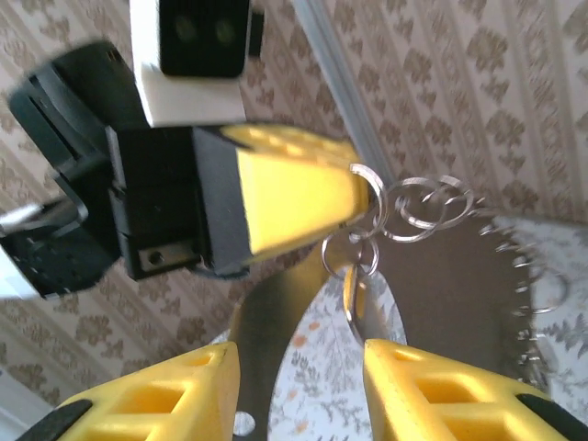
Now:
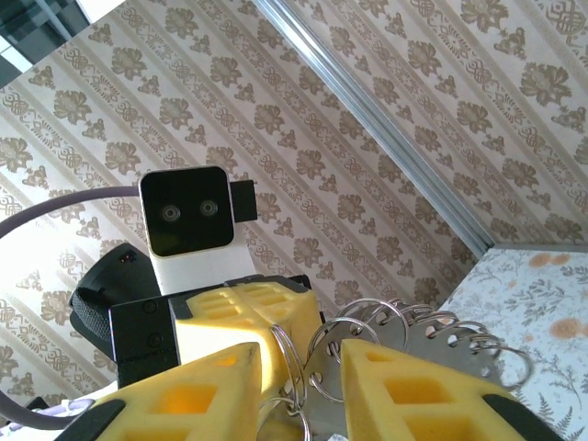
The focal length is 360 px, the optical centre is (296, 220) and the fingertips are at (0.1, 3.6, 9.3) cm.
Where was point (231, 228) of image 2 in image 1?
[242, 60]
